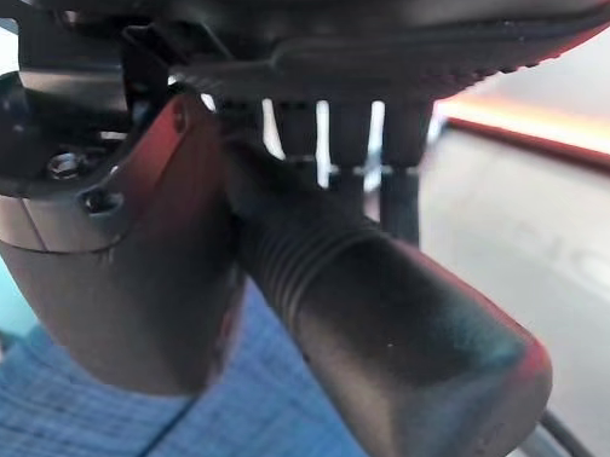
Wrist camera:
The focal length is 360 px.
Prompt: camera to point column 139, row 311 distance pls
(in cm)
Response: 7 centimetres.

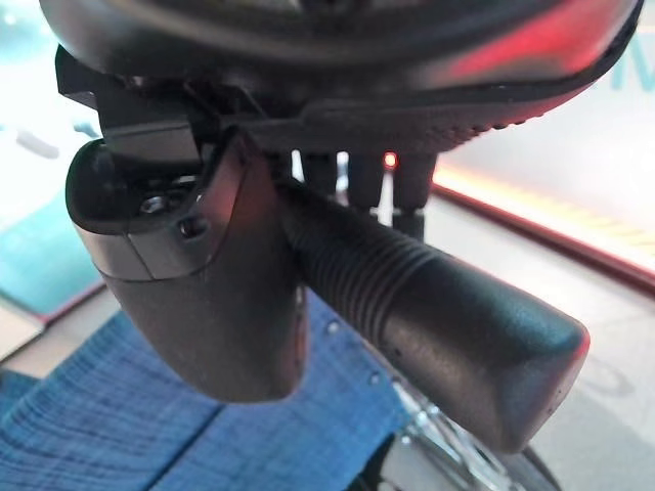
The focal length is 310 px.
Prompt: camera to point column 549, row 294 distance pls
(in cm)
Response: 52 centimetres.

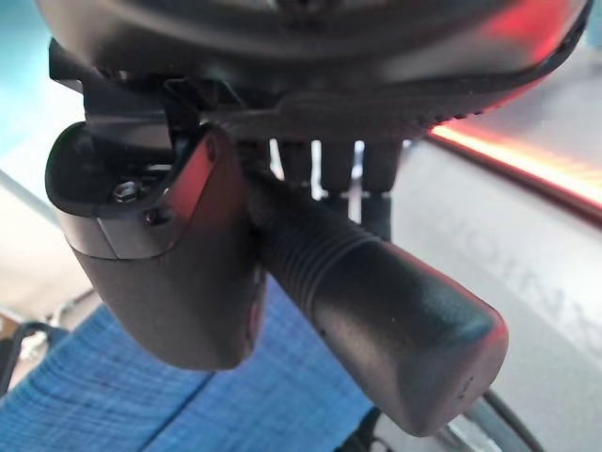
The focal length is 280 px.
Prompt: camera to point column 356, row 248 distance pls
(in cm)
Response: 7 centimetres.

